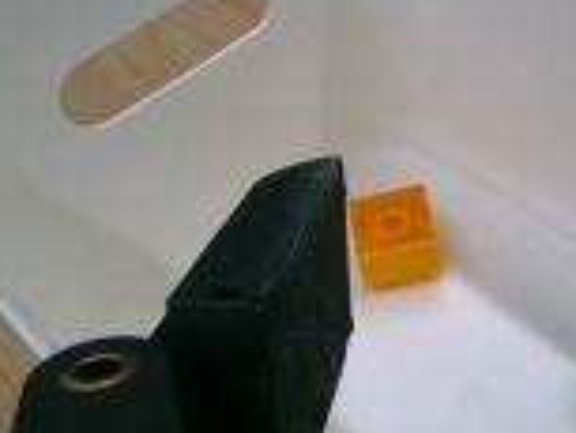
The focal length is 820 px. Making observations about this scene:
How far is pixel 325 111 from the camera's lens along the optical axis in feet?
1.140

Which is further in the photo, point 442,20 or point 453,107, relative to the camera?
point 453,107

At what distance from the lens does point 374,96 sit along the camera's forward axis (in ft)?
1.133

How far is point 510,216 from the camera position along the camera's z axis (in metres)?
0.324

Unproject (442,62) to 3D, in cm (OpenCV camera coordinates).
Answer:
(6.1, -6.1, 31.6)

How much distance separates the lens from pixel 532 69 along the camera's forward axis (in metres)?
0.280

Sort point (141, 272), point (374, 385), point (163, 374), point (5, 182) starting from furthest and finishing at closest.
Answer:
point (141, 272)
point (374, 385)
point (5, 182)
point (163, 374)

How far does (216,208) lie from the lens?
33.7 centimetres

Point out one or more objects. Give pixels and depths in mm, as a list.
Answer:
- orange block (393, 235): 308 mm

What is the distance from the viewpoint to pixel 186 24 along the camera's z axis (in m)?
0.489

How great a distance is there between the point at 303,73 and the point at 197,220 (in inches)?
2.78

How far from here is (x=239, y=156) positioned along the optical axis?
1.088ft

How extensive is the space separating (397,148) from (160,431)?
30.2cm

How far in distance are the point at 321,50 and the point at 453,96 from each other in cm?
5.5

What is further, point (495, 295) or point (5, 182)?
point (495, 295)

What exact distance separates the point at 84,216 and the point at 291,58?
0.314 ft

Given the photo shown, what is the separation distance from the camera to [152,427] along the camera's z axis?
2.60 inches

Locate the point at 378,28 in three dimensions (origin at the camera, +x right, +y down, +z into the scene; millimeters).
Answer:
(36, -75, 323)
